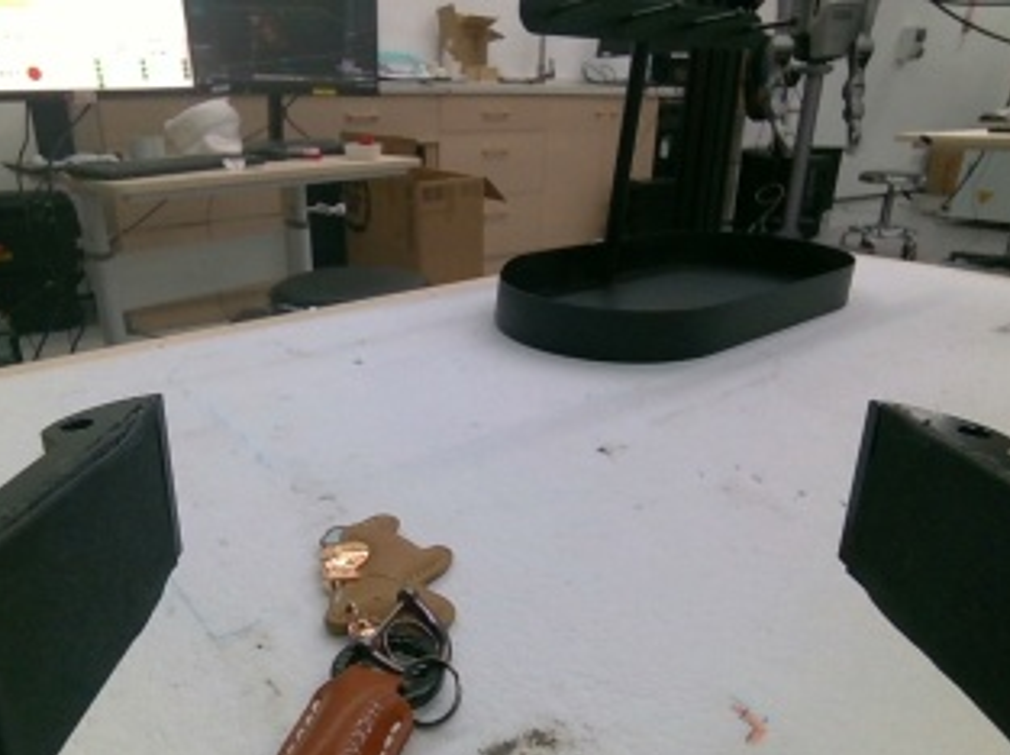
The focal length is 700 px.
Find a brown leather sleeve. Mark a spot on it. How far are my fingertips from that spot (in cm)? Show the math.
Where the fingertips would meet: at (498, 433), depth ≈ 11.4 cm
Brown leather sleeve: at (350, 734), depth ≈ 14.3 cm
Ahead = object depth - fingertip depth = 14.3 - 11.4 = 2.9 cm
Right of the fingertips ≈ -2.8 cm
Down from the fingertips ≈ 6.4 cm
Straight-line distance = √(ahead² + right² + down²) = √(2.9² + (-2.8)² + 6.4²) = 7.6 cm
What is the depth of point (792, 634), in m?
0.19
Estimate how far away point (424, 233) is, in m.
2.34
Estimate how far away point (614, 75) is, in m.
3.27
